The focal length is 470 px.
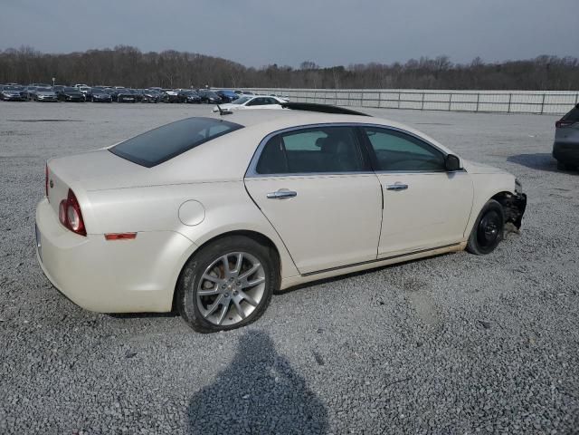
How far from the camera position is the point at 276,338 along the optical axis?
3377 millimetres

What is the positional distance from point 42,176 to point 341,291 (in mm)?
6830

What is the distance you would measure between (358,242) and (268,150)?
1100 millimetres

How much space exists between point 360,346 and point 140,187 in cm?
187

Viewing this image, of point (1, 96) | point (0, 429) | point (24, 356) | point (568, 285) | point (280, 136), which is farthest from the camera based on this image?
point (1, 96)

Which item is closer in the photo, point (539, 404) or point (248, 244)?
point (539, 404)

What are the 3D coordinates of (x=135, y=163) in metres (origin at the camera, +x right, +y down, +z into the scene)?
(-1.14, -0.40, 3.47)

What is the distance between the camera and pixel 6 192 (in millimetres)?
7238

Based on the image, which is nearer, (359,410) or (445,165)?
(359,410)

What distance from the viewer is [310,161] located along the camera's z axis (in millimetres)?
3770

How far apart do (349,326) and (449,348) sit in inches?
28.8

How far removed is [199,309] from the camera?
3.28 metres

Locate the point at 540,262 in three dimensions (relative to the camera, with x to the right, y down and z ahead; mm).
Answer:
(2693, 480, 5012)

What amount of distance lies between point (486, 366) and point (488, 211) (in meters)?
2.35

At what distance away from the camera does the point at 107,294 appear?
119 inches

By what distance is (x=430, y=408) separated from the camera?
2688 millimetres

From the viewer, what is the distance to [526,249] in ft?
17.7

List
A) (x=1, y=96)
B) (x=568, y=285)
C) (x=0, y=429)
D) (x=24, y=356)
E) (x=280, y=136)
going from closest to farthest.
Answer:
(x=0, y=429) < (x=24, y=356) < (x=280, y=136) < (x=568, y=285) < (x=1, y=96)

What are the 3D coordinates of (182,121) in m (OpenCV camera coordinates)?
(-0.98, -0.88, 4.29)

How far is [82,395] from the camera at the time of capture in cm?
269

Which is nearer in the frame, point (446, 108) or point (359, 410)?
point (359, 410)

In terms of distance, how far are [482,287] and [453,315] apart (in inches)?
29.1

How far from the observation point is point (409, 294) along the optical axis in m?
4.18
